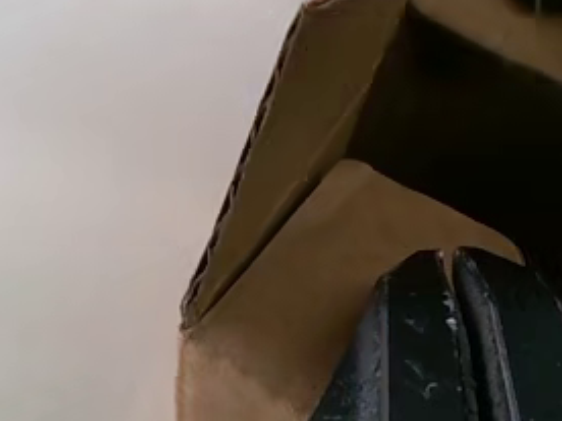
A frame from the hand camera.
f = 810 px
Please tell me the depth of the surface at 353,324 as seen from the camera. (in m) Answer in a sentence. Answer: From where the picture was taken, the surface at 353,324 is about 0.096m away.
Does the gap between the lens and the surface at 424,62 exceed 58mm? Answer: yes
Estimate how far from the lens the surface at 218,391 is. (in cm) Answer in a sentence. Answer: The surface at 218,391 is at a depth of 10.6cm.
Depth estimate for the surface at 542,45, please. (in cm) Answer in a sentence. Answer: From the lens, the surface at 542,45 is about 13.3cm away.
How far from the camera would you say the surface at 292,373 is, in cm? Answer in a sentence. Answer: In this image, the depth of the surface at 292,373 is roughly 9.4cm.
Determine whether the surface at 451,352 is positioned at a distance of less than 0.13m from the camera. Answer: yes
